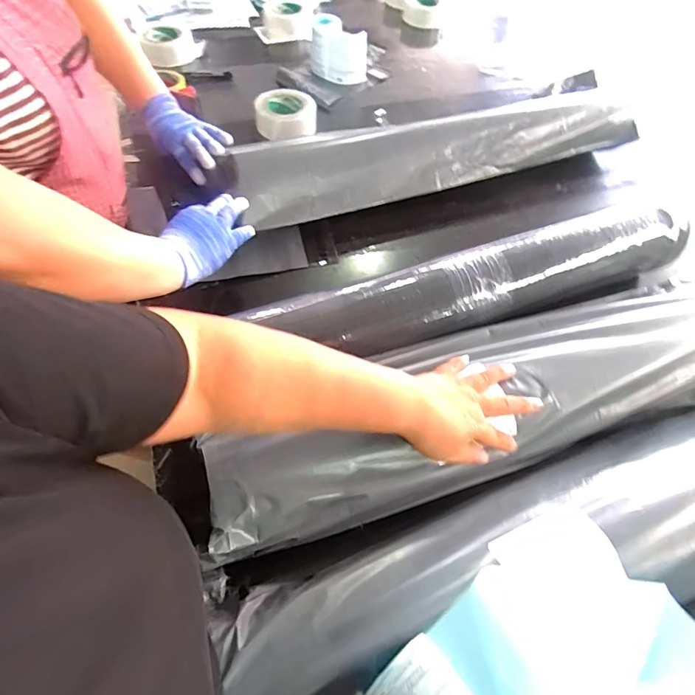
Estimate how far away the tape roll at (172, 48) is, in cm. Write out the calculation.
Edge pixels: (140, 44), (205, 44)
Real size ≈ 15.9 cm
Size in pixels = 205 - 140 = 65 px
Focal length ≈ 420 px
Distance from the camera = focal length × real size / size in pixels = 420 × 15.9 / 65 = 102.7 cm
